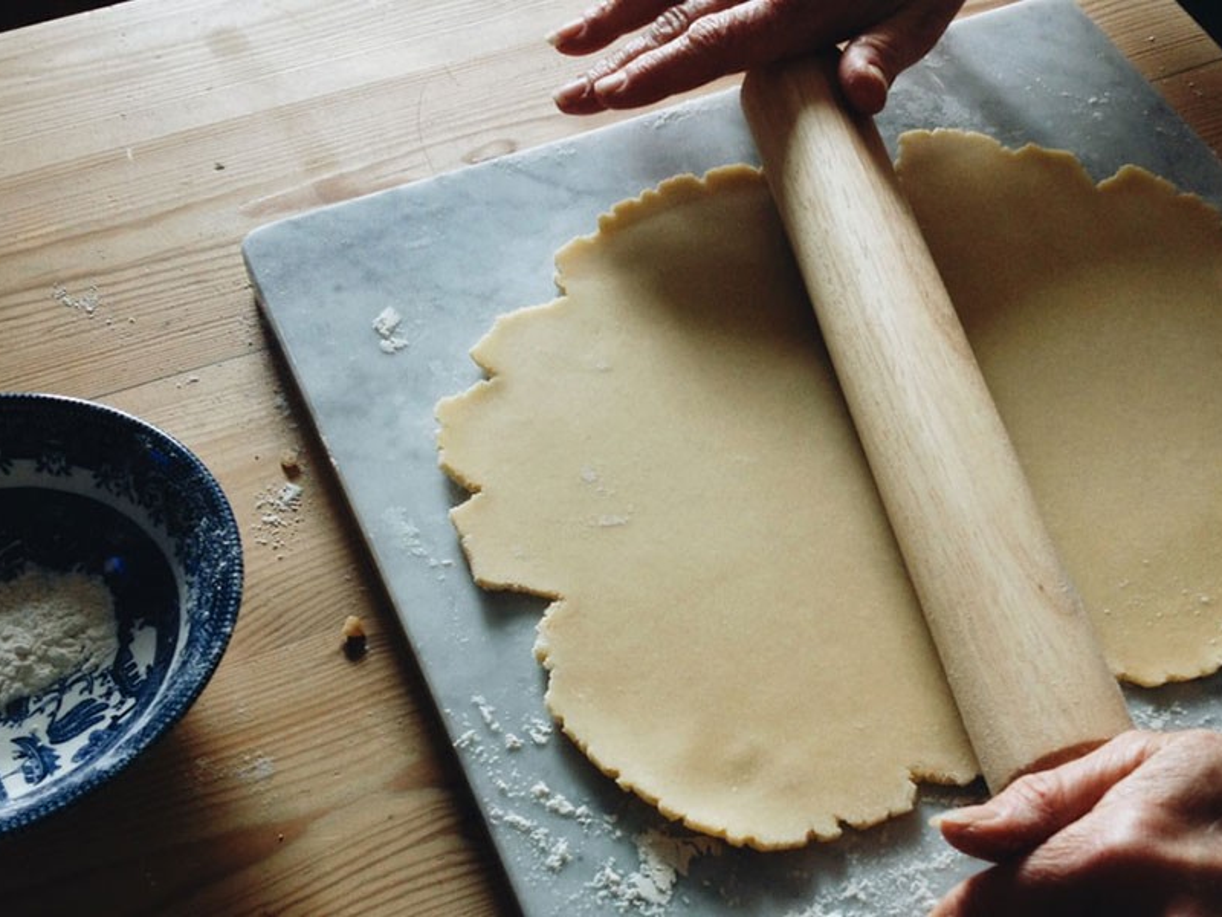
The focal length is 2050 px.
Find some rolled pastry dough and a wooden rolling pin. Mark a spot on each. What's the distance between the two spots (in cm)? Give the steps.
Rolled pastry dough: pixel (781, 505), depth ≈ 75.1 cm
Wooden rolling pin: pixel (931, 436), depth ≈ 72.9 cm
Gap across the image ≈ 5.8 cm
Depth gap = 75.1 - 72.9 = 2.2 cm
Straight-line distance = √(gap across the image² + depth gap²) = √(5.8² + 2.2²) = 6.2 cm
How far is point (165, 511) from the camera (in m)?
0.697
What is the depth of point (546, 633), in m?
0.721
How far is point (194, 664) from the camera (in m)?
0.661
